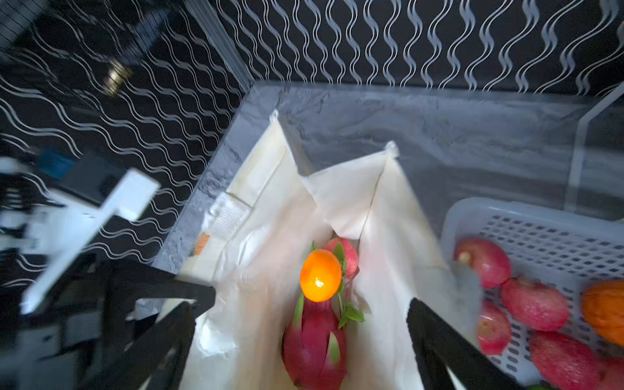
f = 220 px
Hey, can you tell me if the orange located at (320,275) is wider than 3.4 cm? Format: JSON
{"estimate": true}
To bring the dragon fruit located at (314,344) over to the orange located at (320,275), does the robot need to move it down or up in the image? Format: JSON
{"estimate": "up"}
